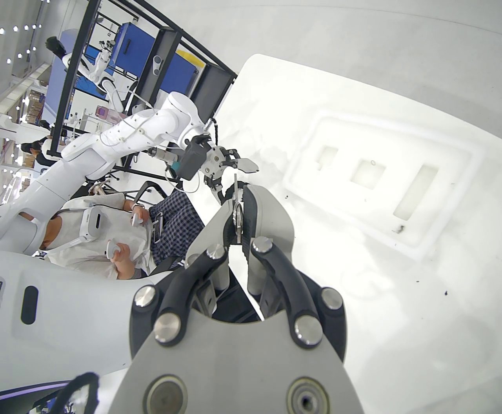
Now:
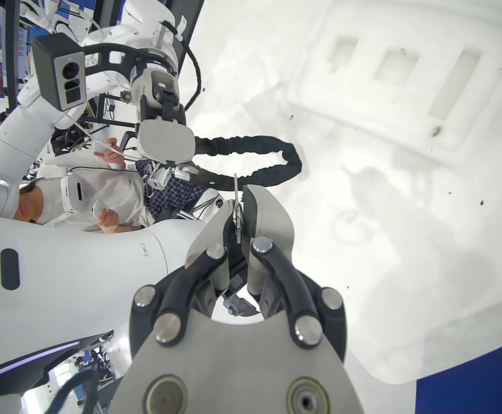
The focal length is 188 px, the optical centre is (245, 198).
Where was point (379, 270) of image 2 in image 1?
[357, 348]
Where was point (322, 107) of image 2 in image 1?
[310, 196]
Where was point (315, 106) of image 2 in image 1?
[304, 194]
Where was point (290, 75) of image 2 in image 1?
[287, 165]
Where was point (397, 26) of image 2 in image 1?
[368, 143]
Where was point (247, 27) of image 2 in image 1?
[258, 123]
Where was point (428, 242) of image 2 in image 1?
[399, 326]
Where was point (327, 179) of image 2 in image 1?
[313, 254]
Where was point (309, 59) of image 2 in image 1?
[302, 157]
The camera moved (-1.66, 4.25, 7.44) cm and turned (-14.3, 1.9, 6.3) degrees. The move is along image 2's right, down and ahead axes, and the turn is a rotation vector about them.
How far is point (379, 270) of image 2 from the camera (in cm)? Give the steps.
Same point in image 1: (357, 348)
Lens distortion: too large to triangulate
Depth ≈ 33.8 cm
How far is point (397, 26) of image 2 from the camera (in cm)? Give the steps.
Same point in image 1: (368, 143)
Lens distortion: too large to triangulate
Depth ≈ 25.6 cm
